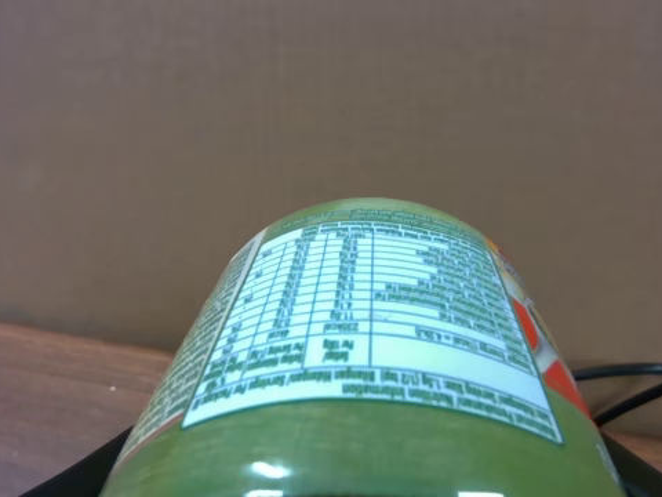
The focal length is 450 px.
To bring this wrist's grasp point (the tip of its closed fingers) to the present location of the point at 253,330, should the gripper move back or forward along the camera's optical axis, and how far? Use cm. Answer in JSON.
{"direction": "back", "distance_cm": 3.0}

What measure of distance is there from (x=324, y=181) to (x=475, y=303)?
0.150m

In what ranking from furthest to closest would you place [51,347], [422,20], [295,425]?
[51,347] → [422,20] → [295,425]

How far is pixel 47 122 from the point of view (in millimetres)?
241

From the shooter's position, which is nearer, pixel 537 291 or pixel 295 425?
pixel 295 425

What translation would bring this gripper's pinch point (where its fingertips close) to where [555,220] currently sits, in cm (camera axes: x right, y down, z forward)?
(8.9, -4.7, 9.1)

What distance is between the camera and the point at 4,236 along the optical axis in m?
0.292

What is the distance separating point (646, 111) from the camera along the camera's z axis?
15.7 cm

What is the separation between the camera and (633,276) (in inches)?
7.33

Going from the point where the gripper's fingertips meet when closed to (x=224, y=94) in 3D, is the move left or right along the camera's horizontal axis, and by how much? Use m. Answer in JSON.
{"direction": "left", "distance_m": 0.055}

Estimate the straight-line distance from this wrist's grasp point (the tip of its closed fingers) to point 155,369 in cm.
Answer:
22.0

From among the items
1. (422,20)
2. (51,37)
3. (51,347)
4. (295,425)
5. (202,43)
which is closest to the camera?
(295,425)

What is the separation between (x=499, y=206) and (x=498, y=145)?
27mm

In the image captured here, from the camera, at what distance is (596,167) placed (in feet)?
0.562

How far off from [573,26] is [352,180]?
10.5 centimetres

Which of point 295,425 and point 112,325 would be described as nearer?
point 295,425

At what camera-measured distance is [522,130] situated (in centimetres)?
17.4

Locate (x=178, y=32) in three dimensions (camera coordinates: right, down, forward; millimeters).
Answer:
(-65, -93, 198)

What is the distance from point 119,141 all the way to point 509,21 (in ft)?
0.622

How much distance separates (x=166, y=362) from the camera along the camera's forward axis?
284 mm

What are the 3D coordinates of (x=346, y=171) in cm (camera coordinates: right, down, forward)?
(0.8, -3.5, 20.4)

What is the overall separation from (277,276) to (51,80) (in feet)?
0.718

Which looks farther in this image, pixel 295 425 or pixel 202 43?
pixel 202 43

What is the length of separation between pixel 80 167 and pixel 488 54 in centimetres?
21.3

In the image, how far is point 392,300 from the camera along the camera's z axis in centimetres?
6.3

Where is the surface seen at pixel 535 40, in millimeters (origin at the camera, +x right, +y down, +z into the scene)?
(76, -77, 158)

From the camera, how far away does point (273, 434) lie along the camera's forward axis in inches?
1.95
